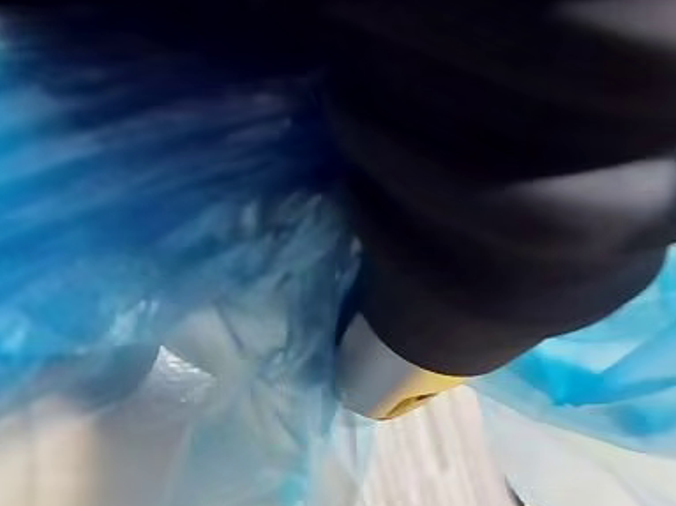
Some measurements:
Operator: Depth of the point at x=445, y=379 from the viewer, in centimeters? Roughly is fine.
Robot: 9 cm
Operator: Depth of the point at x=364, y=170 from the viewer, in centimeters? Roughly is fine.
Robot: 8 cm
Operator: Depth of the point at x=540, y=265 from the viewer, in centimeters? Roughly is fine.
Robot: 7 cm
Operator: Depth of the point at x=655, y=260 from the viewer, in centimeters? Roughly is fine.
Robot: 7 cm
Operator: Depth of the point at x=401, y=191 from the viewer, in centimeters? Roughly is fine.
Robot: 7 cm
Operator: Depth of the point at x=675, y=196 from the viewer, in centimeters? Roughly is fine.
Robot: 7 cm
